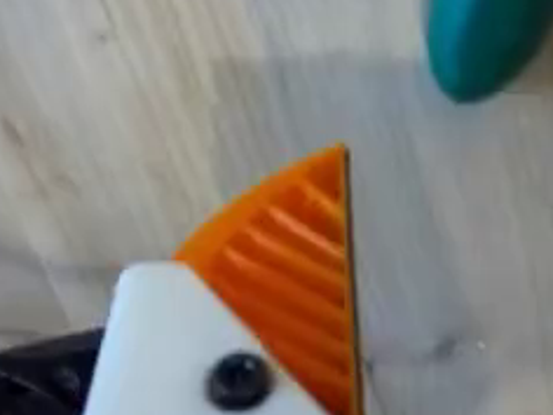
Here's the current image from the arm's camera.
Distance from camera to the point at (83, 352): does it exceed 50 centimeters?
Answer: No
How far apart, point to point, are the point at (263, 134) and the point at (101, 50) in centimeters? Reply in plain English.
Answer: My estimate is 5.4 centimeters.
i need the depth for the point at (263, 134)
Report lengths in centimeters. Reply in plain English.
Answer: About 26.1 centimeters from the camera.
